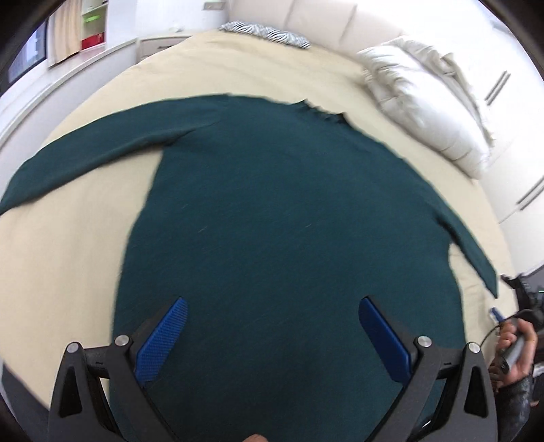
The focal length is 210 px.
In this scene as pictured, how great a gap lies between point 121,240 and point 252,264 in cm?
12.0

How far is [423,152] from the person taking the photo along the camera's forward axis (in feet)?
1.56

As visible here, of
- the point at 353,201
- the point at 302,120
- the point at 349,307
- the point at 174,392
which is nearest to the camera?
the point at 174,392

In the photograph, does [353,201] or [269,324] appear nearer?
[269,324]

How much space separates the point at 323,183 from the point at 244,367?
19.9cm

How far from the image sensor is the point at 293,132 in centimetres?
26.7

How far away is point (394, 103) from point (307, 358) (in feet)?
2.43

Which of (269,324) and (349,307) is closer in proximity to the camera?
(269,324)

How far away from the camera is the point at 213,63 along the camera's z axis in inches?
15.80

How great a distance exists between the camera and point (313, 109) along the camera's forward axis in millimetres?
354

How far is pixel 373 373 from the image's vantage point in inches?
5.26

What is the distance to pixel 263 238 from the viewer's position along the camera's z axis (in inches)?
6.78

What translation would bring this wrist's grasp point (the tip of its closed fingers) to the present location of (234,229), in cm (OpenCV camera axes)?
(-3.1, -3.9, 4.1)

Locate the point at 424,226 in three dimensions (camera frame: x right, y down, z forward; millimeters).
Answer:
(240, -14, 266)

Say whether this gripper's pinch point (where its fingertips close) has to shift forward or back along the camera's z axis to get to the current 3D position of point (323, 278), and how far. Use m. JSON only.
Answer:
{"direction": "forward", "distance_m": 0.036}

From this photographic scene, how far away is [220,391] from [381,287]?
6.67 inches

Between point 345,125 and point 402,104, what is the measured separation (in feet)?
1.12

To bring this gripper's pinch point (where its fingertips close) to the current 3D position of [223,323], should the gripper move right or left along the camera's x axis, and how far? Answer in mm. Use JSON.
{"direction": "left", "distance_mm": 33}

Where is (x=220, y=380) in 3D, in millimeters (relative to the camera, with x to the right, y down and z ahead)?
(-35, 97, 111)

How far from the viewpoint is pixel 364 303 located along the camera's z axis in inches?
4.09

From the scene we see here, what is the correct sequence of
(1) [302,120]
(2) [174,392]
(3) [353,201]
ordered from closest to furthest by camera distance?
(2) [174,392]
(3) [353,201]
(1) [302,120]

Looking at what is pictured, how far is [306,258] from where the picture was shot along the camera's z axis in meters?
0.17

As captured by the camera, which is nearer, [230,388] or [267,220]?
[230,388]

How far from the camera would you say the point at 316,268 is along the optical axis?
0.556 ft

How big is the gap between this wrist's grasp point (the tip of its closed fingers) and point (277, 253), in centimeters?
4.3

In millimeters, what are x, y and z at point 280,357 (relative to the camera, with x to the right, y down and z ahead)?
(5, 85, 127)

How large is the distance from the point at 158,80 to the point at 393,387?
0.61 meters
